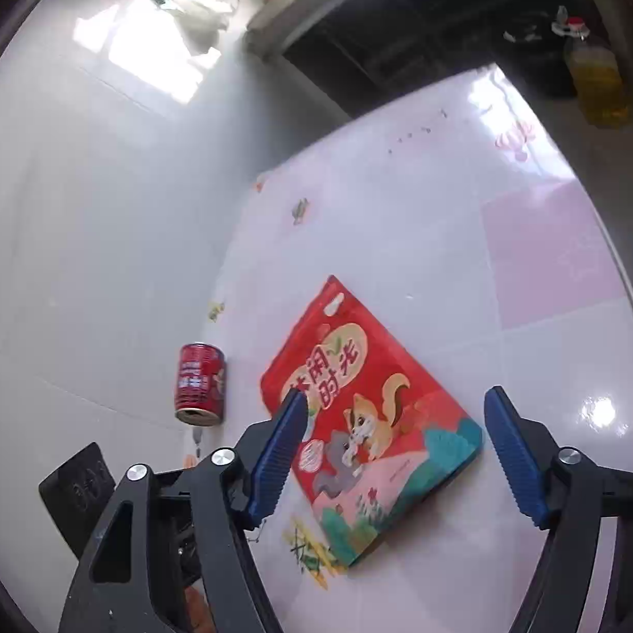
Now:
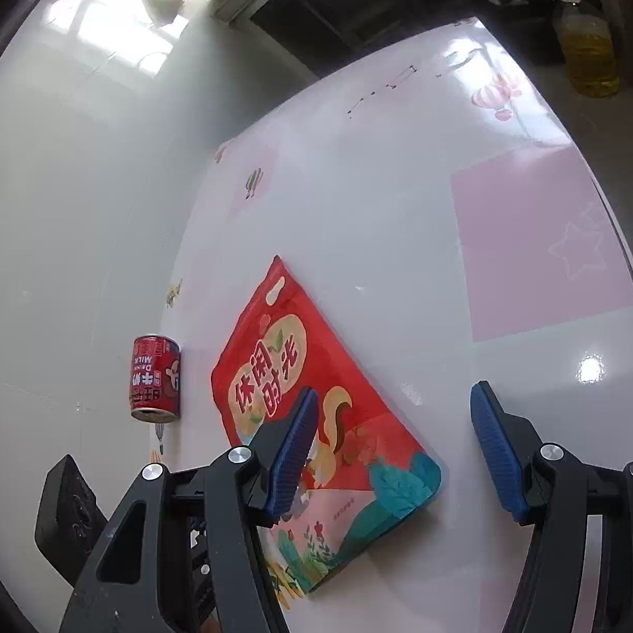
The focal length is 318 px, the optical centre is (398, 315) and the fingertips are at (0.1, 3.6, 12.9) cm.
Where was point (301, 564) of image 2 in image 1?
[348, 535]
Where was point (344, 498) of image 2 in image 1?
[400, 461]
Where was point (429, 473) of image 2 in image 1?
[473, 433]
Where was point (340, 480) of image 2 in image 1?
[397, 448]
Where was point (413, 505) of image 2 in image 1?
[460, 460]
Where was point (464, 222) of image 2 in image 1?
[493, 247]
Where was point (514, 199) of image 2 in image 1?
[532, 227]
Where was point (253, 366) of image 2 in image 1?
[310, 368]
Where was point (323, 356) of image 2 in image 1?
[383, 352]
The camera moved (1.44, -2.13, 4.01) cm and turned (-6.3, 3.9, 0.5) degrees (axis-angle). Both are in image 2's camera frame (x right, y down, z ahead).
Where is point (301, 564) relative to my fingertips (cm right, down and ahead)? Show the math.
In image 1: (348, 535)
Lens distortion: too large to triangulate
Depth by eye ~ 12.5 cm
Right of the camera ~ -5.2 cm
Down from the camera ~ 13.3 cm
From the fingertips = (right, down, depth) - fingertips = (-5.2, 13.3, 12.5) - (0.1, 3.6, 12.9) = (-5.3, 9.7, -0.4) cm
Between the fingers? no
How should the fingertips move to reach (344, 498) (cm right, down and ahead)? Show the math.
In image 1: (400, 461)
Lens distortion: too large to triangulate
Depth by eye ~ 12.5 cm
Right of the camera ~ -2.5 cm
Down from the camera ~ 8.3 cm
From the fingertips = (right, down, depth) - fingertips = (-2.5, 8.3, 12.5) - (0.1, 3.6, 12.9) = (-2.6, 4.7, -0.4) cm
Between the fingers? no
